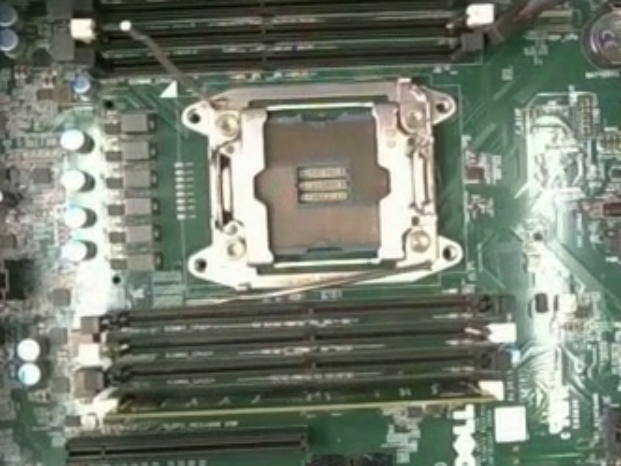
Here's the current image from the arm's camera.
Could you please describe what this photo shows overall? The photo is a close view from above of a green computer motherboard. A CPU socket with a silver metal frame sits near the middle, with long dark memory slots above and below it. Small electronic components, including rounded capacitors, are spread around the board.
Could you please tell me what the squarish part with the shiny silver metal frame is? A CPU socket.
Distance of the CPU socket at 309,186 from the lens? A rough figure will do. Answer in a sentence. Its depth is about 28 cm.
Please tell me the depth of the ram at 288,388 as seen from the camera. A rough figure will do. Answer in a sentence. That's 28 cm.
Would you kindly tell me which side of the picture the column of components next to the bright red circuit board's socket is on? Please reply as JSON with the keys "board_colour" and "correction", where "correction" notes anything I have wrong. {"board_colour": "green", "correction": "The circuit board is green, not bright red. A column of dark blocky components is to the left of its socket."}
